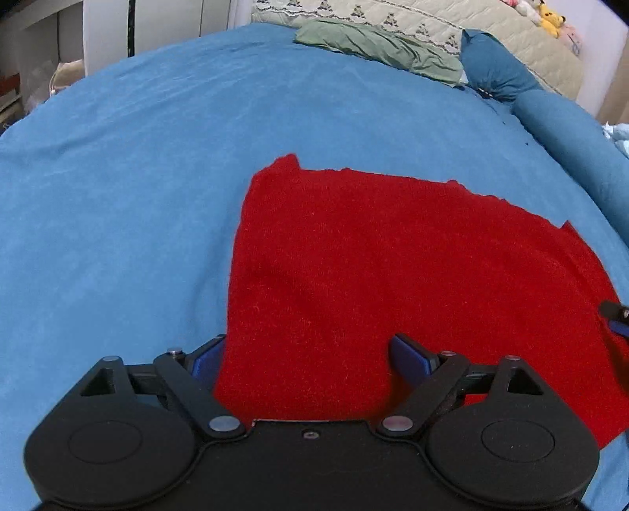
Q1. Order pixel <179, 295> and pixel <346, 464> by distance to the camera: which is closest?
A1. pixel <346, 464>

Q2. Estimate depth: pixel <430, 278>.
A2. 16.9 centimeters

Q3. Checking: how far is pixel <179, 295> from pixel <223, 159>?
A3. 13.0 centimeters

